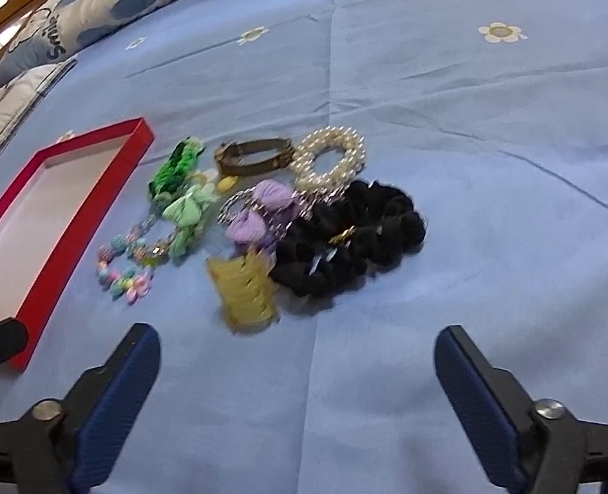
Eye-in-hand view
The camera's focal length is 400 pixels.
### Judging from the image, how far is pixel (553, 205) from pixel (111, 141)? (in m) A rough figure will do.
0.45 meters

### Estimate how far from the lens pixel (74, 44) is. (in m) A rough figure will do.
0.82 meters

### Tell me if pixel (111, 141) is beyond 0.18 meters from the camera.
yes

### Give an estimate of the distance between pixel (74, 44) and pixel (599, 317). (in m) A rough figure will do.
1.15 meters

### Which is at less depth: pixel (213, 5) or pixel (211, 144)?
pixel (211, 144)

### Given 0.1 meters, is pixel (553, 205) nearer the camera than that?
no

